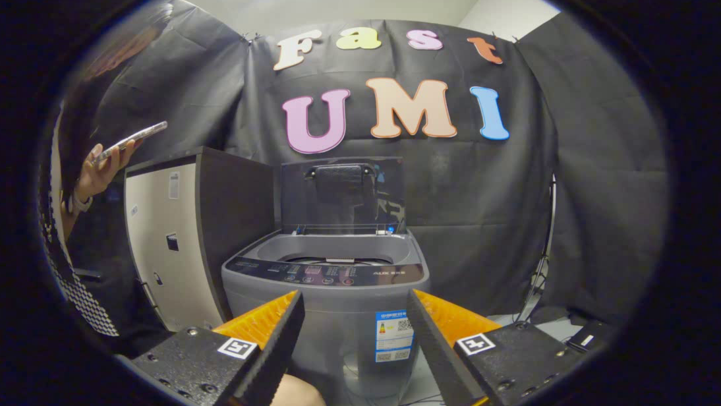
| estimated depth of the grey top-loading washing machine at (327, 309) | 25.8 centimetres |
| the control panel at (324, 271) distance from viewpoint | 32.3 centimetres |
| nearer the camera, the spot at pixel (464, 178) or the spot at pixel (261, 200) | the spot at pixel (261, 200) |
| less depth (the spot at pixel (271, 215) vs the spot at pixel (200, 147)) | the spot at pixel (200, 147) |
| the spot at pixel (501, 239) camera depth | 74.1 centimetres |
| greater camera distance (the spot at pixel (265, 165), the spot at pixel (515, 126)) | the spot at pixel (515, 126) |
| Euclidean distance the spot at pixel (200, 147) to the control panel at (324, 271) | 33.0 centimetres |
